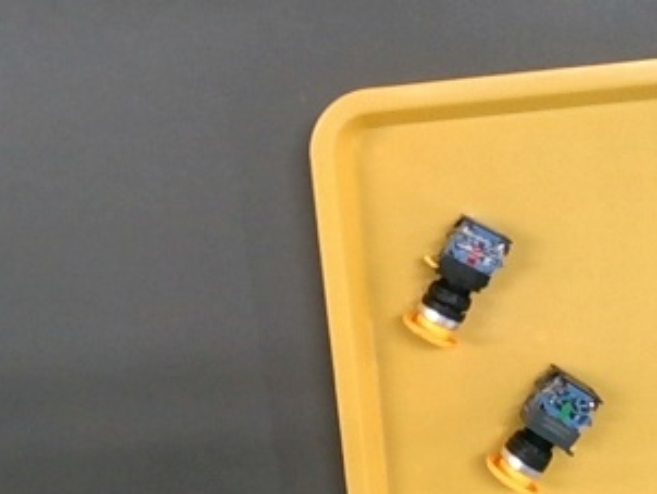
measured distance the tray near [655, 170] to the surface at [253, 336] - 10.9 in
depth to the surface at [253, 336] - 22.3 in
estimated depth of the tray near [655, 170] - 20.5 in
